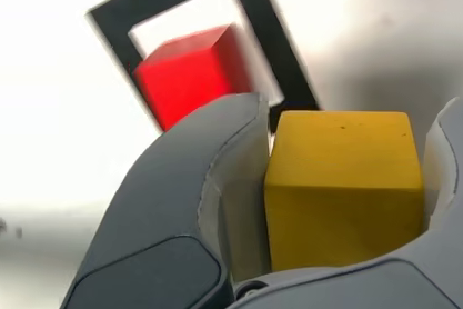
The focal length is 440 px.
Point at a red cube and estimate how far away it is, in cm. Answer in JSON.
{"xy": [194, 69], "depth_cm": 19.9}
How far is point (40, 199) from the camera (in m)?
0.308
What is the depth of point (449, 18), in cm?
21.1
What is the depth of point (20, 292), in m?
0.366
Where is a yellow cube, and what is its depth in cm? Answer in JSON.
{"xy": [344, 206], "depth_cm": 10.6}
